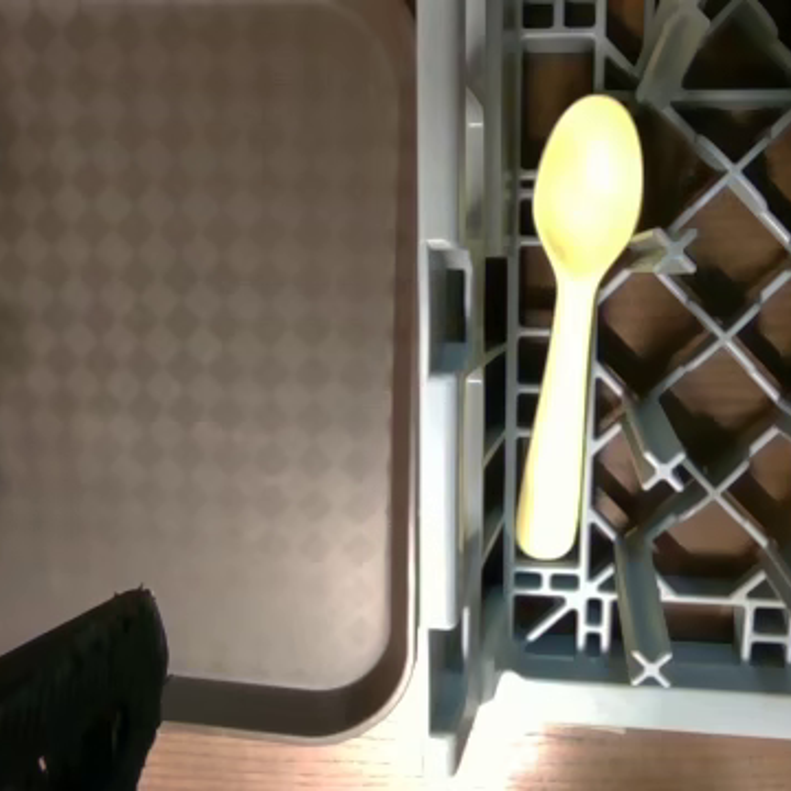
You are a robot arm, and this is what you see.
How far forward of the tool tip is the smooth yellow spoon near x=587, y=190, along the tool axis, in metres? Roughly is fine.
~0.15m

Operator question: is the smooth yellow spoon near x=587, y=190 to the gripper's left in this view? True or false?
false

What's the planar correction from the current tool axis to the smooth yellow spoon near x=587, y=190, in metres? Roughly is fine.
0.03m to the right and 0.04m up

